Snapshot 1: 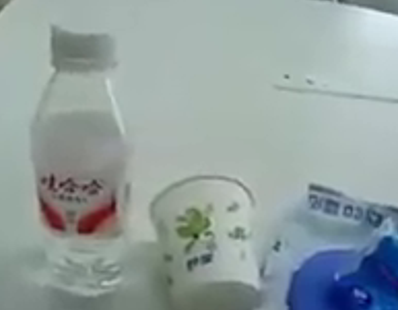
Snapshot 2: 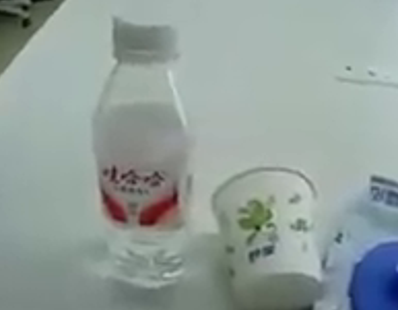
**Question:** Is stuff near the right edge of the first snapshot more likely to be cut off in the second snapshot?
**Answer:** Yes.

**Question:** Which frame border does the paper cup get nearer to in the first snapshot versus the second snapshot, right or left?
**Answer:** Left.

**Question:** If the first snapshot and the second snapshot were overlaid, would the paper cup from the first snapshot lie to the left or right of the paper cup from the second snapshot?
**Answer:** Left.

